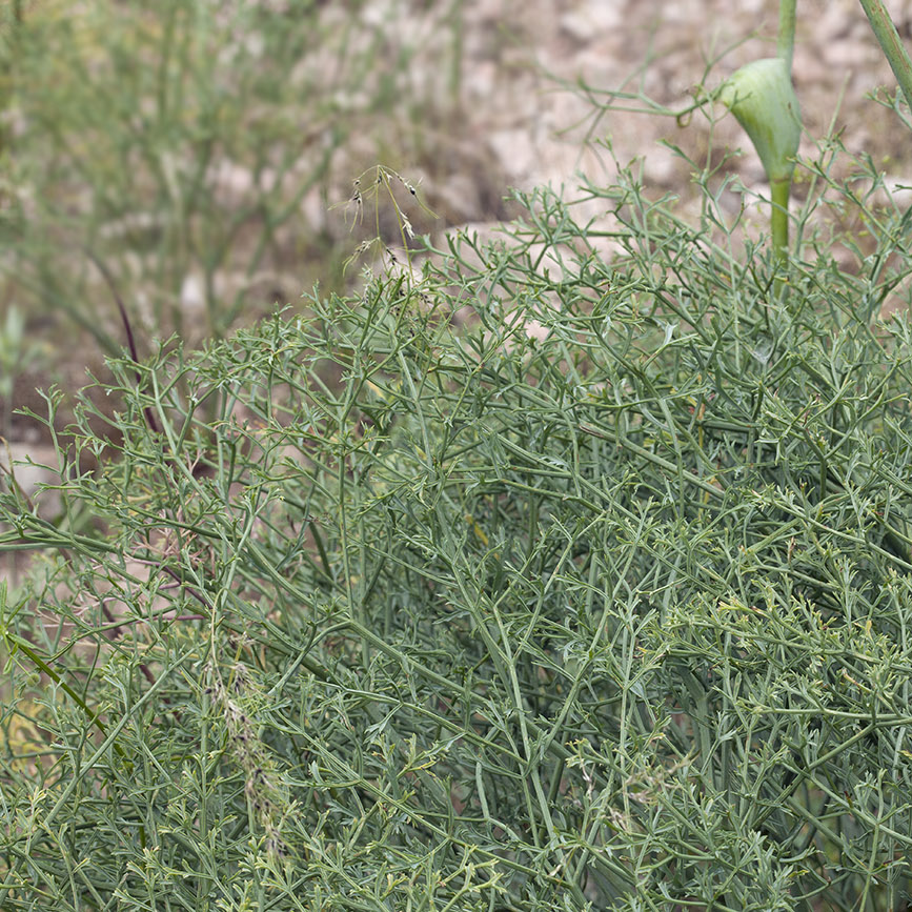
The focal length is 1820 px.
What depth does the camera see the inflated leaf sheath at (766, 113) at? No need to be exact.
About 0.94 m.
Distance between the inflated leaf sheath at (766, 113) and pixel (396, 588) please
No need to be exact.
About 0.31 m.
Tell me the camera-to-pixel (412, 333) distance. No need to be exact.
About 0.80 m.
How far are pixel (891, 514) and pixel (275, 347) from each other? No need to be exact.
About 0.28 m.
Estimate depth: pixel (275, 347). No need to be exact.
About 0.79 m.
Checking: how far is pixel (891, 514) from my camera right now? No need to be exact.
About 0.79 m.
